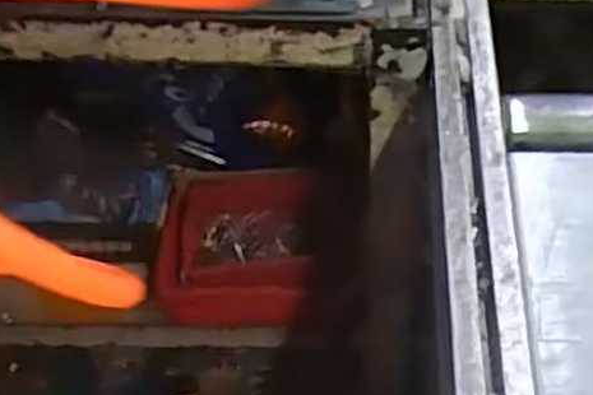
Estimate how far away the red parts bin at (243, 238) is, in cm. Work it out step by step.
Edge pixels: (154, 259), (312, 259)
Real size ≈ 15.5 cm
Size in pixels = 312 - 154 = 158 px
Focal length ≈ 900 px
Distance = focal length * real size / size in pixels = 900 * 15.5 / 158 = 88.3 cm
